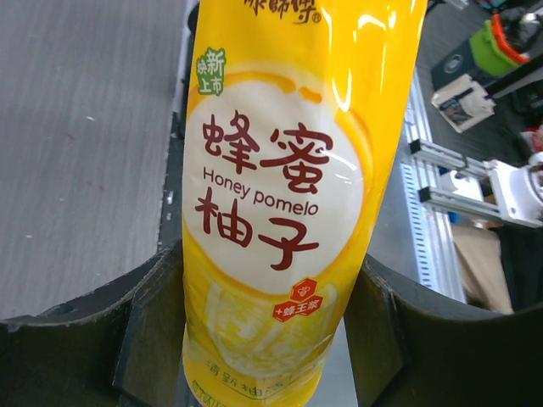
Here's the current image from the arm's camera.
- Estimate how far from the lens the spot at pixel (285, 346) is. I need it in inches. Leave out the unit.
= 4
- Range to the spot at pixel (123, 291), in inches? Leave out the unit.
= 3
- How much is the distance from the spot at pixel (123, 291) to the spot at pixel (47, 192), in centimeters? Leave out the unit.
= 34
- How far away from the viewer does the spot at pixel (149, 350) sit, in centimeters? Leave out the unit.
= 9
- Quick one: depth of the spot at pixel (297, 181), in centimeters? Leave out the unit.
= 7
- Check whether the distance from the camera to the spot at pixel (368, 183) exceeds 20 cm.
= nope
